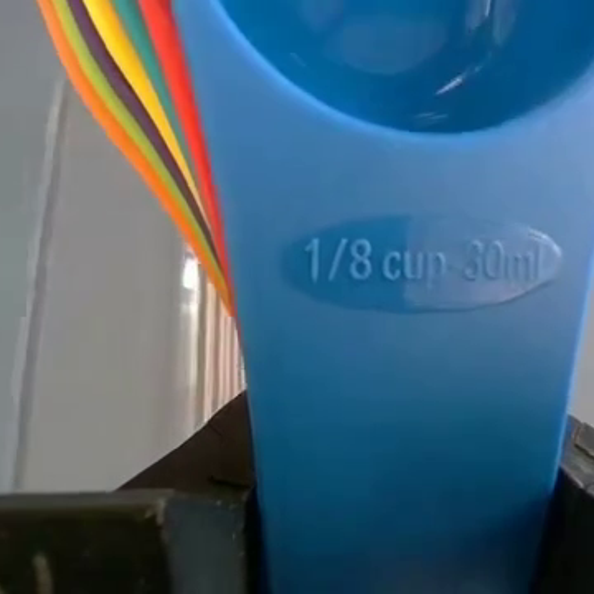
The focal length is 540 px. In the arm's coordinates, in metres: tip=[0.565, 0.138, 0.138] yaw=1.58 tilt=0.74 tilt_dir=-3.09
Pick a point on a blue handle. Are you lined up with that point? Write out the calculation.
Blue handle: at (424, 330)
Where the gripper would land, going straight down: (394, 391)
Gap right in the picture ≈ 0.000 m
Gap up in the picture ≈ -0.005 m, ignoring height (the point only appears above the landing spot because of the viewpoint)
Picture right, in the arm's axes = (cos(yaw), sin(yaw)) = (cos(1.58), sin(1.58)) = (-0.009, 1.000)
Picture up, in the arm's axes = (-sin(yaw), cos(yaw)) = (-1.000, -0.009)
Move = gap right × picture right + gap up × picture up = 0.000 × (-0.009, 1.000) + (-0.005) × (-1.000, -0.009) = (0.005, 0.000) m
Target = tip + move = (0.565, 0.138) + (0.005, 0.000) = (0.570, 0.138) m
Distance to move = √(0.005² + 0.000²) = 0.005 m
Lined up (within 0.02 m)? 0.005 < 0.02, so yes
